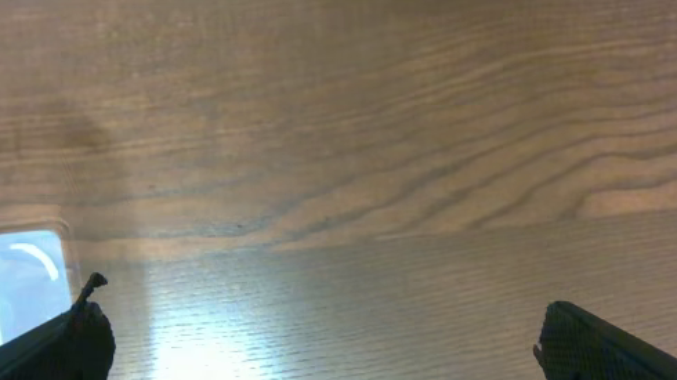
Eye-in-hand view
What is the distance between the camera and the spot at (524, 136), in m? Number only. 0.324
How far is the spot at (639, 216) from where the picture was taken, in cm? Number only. 33.0
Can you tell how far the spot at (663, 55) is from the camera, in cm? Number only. 32.6
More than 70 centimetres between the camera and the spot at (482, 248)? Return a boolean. False
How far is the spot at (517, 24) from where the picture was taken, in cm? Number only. 32.0
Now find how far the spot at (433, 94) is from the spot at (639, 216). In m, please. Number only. 0.173
